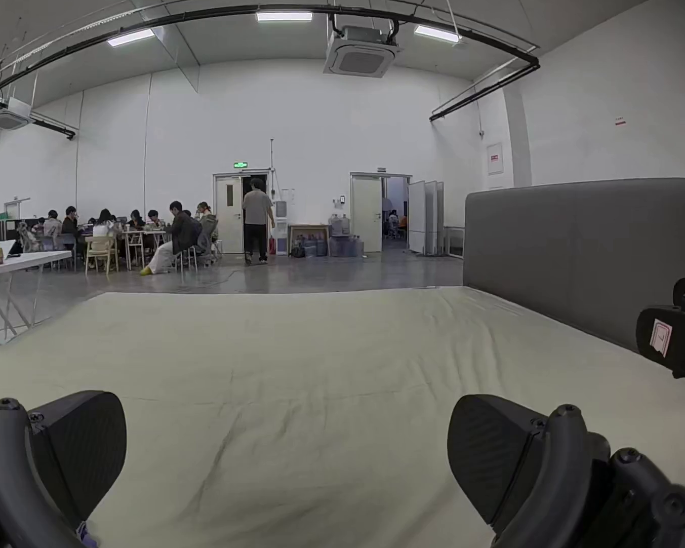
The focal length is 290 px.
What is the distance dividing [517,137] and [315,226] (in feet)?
20.765

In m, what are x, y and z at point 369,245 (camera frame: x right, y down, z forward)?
(0.732, -0.763, 7.750)

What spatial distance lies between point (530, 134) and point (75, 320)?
9.757 m

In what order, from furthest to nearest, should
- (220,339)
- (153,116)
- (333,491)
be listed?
(153,116), (220,339), (333,491)

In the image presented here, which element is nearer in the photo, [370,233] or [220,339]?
[220,339]

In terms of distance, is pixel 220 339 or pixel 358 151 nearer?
pixel 220 339

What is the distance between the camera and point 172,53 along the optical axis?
4059 millimetres

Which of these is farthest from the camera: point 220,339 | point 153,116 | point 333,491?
point 153,116

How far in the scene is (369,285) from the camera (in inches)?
164.40

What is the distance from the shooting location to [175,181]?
6283 mm

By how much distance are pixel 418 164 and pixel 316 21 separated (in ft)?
15.193

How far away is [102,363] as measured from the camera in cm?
53.7

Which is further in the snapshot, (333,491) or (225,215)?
(225,215)

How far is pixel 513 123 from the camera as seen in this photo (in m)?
6.627

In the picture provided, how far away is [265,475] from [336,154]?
7.591 metres

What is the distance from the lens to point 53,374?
16.72 inches

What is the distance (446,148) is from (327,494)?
8.990 metres

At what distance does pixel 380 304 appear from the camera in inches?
47.78

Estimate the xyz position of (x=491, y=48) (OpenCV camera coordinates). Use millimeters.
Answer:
(4163, -5574, 5308)

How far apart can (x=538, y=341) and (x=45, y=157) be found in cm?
1088.7

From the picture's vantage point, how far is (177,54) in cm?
432.4

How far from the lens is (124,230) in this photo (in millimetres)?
4531

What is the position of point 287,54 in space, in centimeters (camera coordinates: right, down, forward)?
(-121.6, -577.4, 601.8)
